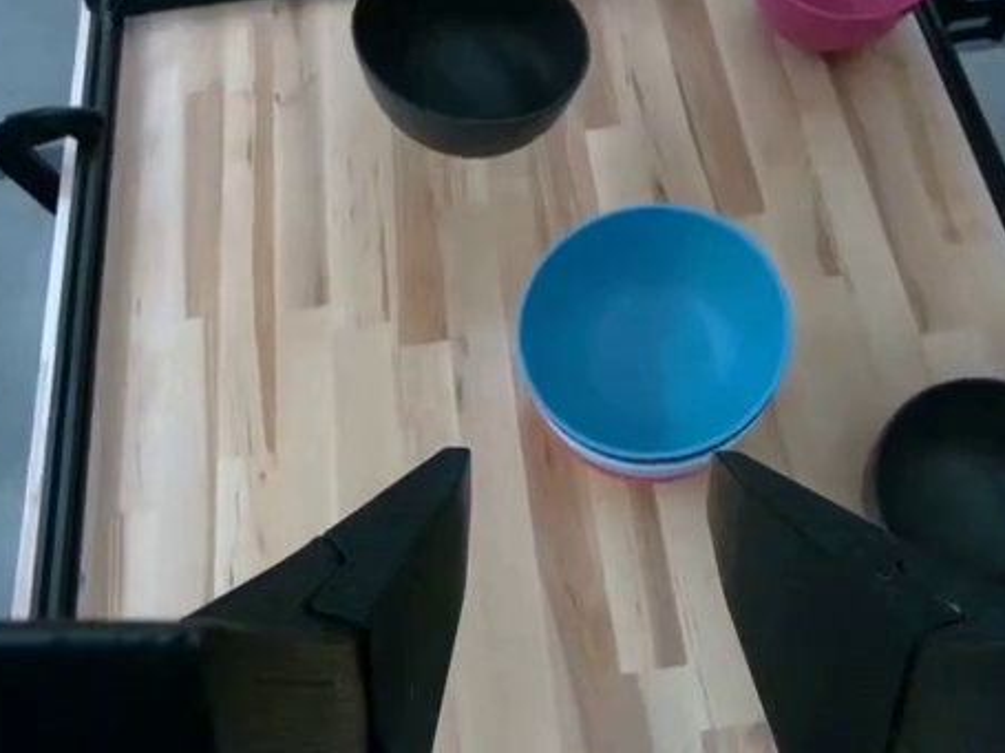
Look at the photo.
Within the frame, could more equal-width items be lined up side by side to the right of the black bowl seen at x=997, y=480 than to its left? Return JSON. Answer: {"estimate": "no"}
If you stood in front of the camera facing into its lens, which hand would be on the side of the black bowl seen at x=997, y=480: right or left? Return JSON. Answer: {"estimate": "left"}
